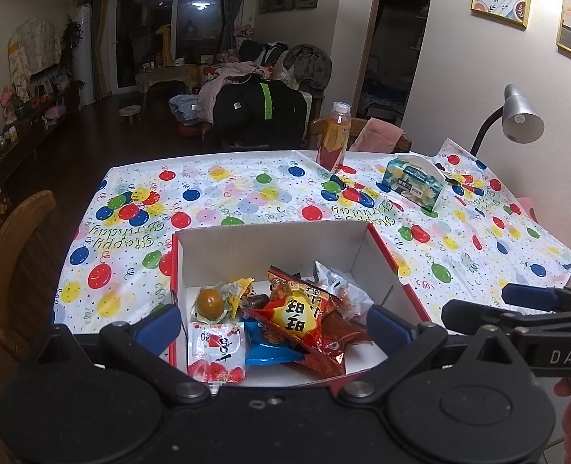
In terms of distance to the camera, between the spot at [213, 157] and the spot at [309, 82] the larger belongs to the spot at [309, 82].
In terms of distance to the camera, between the spot at [205, 238] and the spot at [297, 113] the larger belongs to the spot at [297, 113].
In terms of distance to the camera, between the spot at [163, 202] and the spot at [263, 136] the larger belongs to the spot at [263, 136].
The distance between the camera and the spot at [147, 80] comes out to 285 cm.
The spot at [263, 136] and the spot at [147, 80] sit about 202 cm from each other.
Taking depth into account, the spot at [213, 157] and the spot at [163, 202] are 23 cm apart.
